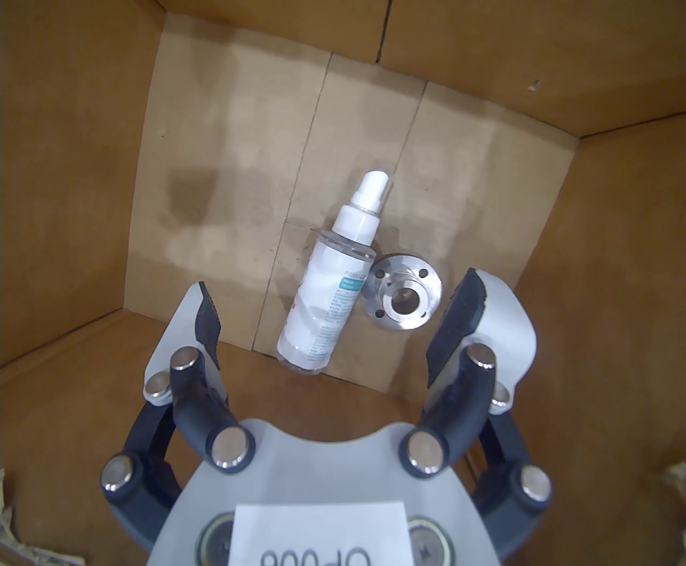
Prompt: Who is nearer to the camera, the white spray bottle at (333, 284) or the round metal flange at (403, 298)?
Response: The white spray bottle

